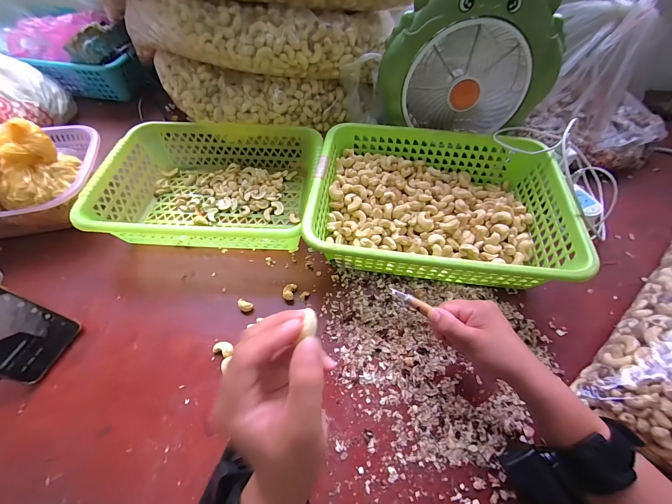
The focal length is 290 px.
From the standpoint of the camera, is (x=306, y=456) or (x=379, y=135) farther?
(x=379, y=135)

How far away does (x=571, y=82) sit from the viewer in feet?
1.79

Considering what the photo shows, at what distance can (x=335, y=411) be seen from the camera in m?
0.33

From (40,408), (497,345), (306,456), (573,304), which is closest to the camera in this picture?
(306,456)

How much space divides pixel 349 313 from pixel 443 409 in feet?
0.51

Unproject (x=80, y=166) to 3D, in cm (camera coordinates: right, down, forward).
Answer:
(-39.8, -13.3, 45.1)

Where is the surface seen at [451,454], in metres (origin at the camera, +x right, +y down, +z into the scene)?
(0.122, 0.212, 0.304)

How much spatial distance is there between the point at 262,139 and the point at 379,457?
49.9 cm

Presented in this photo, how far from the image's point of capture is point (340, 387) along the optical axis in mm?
342

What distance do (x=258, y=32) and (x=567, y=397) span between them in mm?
584

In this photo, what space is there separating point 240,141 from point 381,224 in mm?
296

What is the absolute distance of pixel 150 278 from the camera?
0.42 meters

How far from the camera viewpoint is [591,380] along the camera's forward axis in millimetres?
319

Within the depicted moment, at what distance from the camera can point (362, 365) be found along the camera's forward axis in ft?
1.17

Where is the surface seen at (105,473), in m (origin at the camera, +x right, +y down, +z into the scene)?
(-0.232, 0.224, 0.293)

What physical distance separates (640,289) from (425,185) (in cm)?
32.7

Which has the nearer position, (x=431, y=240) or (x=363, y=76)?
(x=431, y=240)

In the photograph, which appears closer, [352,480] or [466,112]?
[352,480]

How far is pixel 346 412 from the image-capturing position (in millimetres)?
328

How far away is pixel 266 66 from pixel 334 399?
49.1 centimetres

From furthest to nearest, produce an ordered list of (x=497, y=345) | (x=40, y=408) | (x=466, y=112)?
(x=466, y=112) > (x=40, y=408) > (x=497, y=345)

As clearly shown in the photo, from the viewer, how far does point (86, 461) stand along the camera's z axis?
0.30 meters

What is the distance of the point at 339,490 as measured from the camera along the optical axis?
28.8cm
